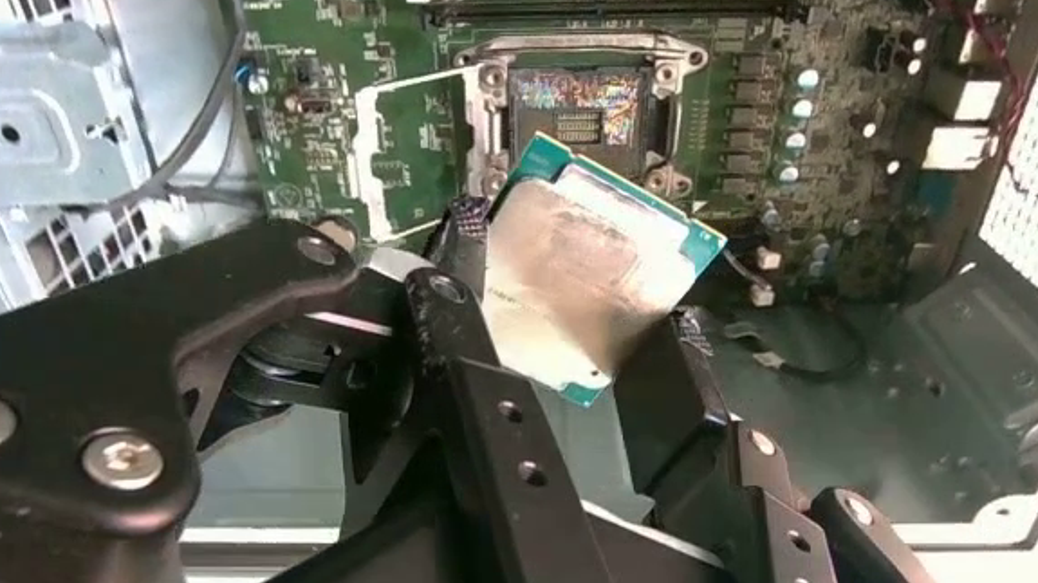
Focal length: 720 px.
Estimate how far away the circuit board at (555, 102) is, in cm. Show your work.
Real size ≈ 28.0 cm
Edges: (250, 102), (916, 102)
Size in pixels = 916 − 250 = 666 px
Distance = focal length × real size ÷ size in pixels = 720 × 28.0 ÷ 666 = 30.3 cm
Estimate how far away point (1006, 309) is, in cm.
26.6
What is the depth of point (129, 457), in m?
0.061
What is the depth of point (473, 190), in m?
0.313
